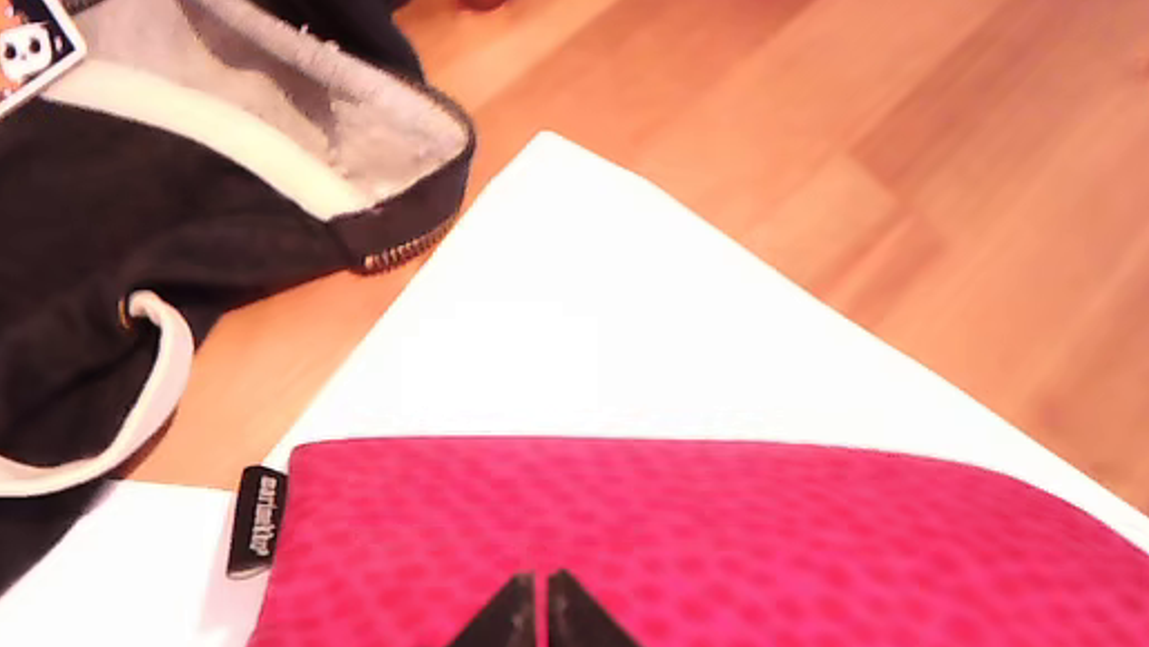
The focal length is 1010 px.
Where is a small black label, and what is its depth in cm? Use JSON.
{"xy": [264, 485], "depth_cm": 26.1}
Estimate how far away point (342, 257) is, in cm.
29.4
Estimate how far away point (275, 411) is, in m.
0.279
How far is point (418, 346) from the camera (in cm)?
29.1
